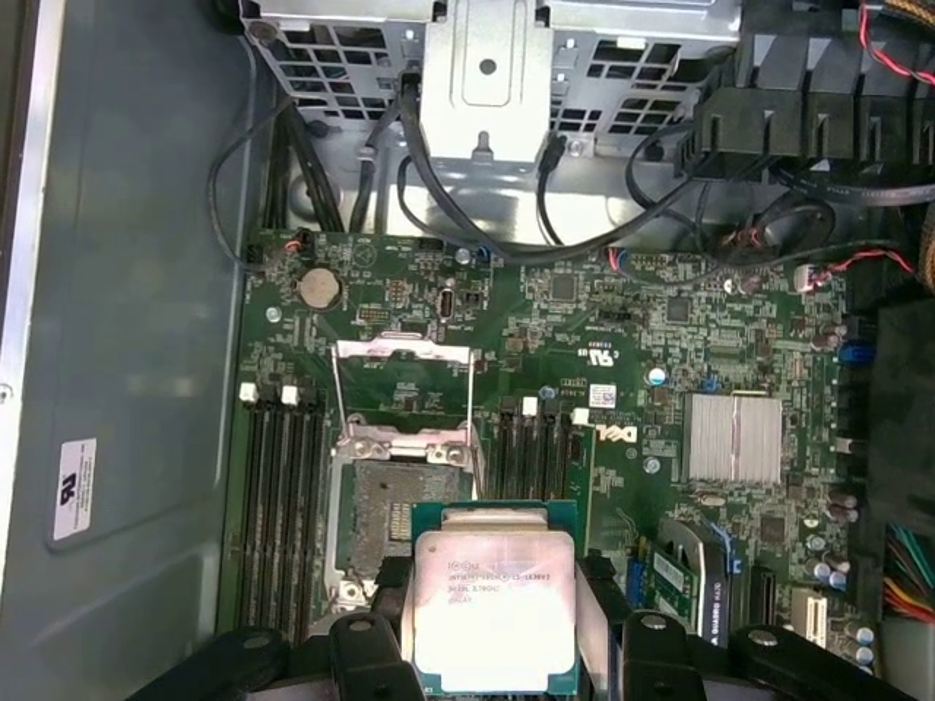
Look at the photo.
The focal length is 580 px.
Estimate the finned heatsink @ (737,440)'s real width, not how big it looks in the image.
4.7 centimeters
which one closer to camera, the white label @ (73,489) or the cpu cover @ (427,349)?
The white label
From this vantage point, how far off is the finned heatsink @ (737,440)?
27.8 centimeters
